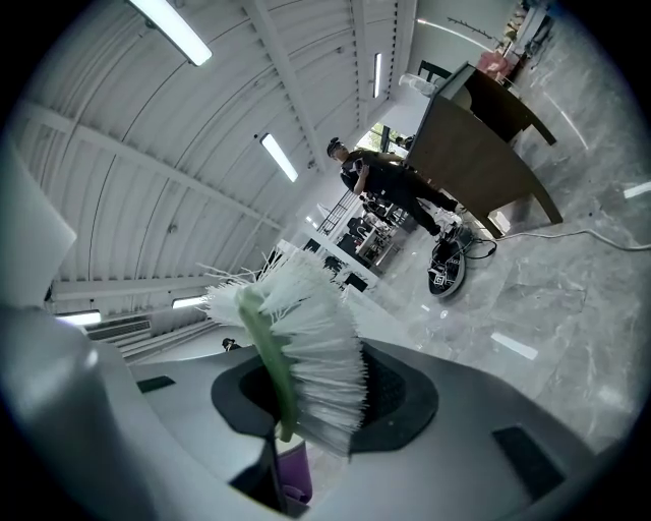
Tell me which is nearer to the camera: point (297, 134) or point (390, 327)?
point (390, 327)

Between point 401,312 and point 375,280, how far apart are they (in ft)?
5.766

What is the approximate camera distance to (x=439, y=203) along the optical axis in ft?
4.777

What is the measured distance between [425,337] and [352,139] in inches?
190.70

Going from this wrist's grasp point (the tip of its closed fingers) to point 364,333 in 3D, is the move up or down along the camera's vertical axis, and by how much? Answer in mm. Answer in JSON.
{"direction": "down", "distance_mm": 272}

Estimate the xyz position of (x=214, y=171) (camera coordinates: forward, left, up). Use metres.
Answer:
(1.665, 1.556, 1.255)

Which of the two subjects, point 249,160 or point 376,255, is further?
point 376,255

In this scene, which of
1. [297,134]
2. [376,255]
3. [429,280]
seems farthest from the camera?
[376,255]

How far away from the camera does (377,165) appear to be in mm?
1448

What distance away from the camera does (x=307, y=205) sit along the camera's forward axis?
381.2 cm

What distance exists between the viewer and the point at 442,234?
1.573 metres

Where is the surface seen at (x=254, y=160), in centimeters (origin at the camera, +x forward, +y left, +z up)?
(209.4, 116.5, 165.2)

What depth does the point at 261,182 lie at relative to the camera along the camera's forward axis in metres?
2.532

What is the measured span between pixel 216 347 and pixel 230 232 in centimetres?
249.1

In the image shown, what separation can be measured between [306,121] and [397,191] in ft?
6.899

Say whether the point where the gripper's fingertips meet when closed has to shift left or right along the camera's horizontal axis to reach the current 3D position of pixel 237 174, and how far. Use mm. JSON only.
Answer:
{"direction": "left", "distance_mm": 1383}

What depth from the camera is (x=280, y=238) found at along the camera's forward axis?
388.1 cm

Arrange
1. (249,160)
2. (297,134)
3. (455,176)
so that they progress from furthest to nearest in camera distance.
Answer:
1. (297,134)
2. (249,160)
3. (455,176)

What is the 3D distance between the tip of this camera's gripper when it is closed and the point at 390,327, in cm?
85.5

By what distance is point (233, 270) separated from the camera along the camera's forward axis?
3295mm

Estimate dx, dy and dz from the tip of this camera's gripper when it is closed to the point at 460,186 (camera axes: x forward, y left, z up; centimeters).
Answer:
(51.0, -71.6, 45.4)

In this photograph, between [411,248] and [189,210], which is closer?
[189,210]

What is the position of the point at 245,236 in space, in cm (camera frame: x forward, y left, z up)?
(302.0, 171.8, 54.2)

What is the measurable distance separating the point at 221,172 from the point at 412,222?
12.692ft

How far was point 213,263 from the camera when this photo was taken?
103.54 inches

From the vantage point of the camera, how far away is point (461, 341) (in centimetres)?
54.3

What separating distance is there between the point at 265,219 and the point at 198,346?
10.056ft
